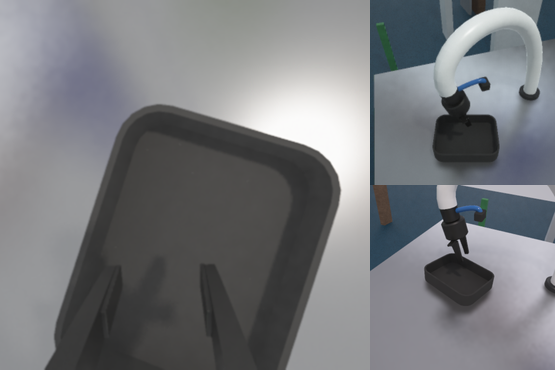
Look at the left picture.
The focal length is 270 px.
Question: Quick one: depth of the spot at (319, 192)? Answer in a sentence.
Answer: The camera is separated from the spot at (319, 192) by 22.6 cm.

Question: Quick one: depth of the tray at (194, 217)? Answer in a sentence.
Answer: The camera is separated from the tray at (194, 217) by 25.1 cm.

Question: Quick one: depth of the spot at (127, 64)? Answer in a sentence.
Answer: The camera is separated from the spot at (127, 64) by 26.2 cm.

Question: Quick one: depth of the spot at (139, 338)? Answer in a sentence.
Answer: The camera is separated from the spot at (139, 338) by 25.0 cm.

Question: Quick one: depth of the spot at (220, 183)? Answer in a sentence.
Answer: The camera is separated from the spot at (220, 183) by 25.1 cm.

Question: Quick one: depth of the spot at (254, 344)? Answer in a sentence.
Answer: The camera is separated from the spot at (254, 344) by 24.5 cm.

